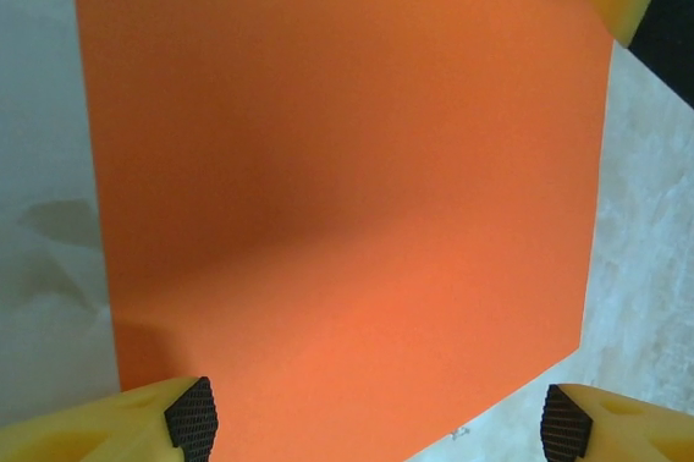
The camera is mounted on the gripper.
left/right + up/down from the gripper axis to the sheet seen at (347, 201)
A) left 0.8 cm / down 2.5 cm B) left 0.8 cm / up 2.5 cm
B
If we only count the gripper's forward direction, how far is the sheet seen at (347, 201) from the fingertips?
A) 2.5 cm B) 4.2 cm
B
